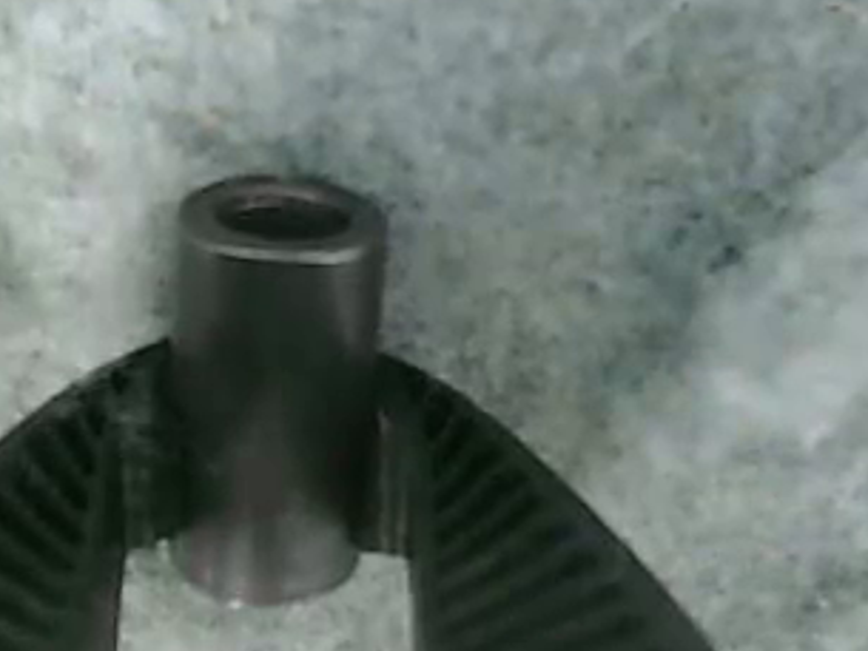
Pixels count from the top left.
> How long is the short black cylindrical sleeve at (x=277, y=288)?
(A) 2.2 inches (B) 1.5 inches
(B) 1.5 inches
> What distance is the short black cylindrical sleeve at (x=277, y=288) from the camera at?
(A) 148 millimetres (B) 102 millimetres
(B) 102 millimetres
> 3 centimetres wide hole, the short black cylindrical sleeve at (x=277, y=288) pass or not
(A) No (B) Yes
(B) Yes
